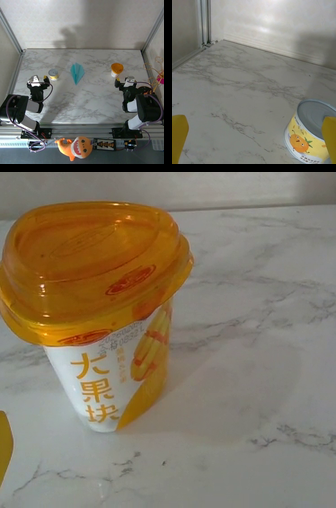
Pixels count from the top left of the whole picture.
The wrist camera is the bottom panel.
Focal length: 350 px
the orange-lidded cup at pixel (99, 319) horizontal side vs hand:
left
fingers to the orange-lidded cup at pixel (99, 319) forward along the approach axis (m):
0.05
